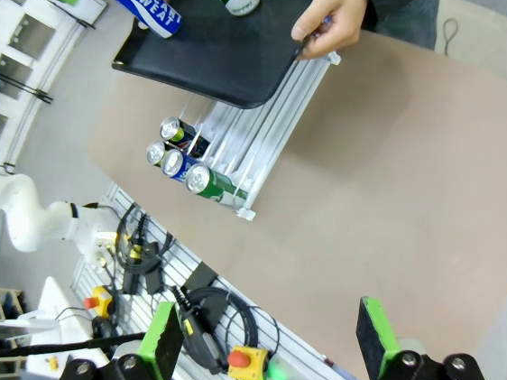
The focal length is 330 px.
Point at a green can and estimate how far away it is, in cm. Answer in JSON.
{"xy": [214, 186], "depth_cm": 53.6}
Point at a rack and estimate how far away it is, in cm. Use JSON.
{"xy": [248, 139], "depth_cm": 67.0}
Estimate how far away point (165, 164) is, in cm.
57.2
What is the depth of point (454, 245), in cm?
47.2
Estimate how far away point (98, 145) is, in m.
0.932
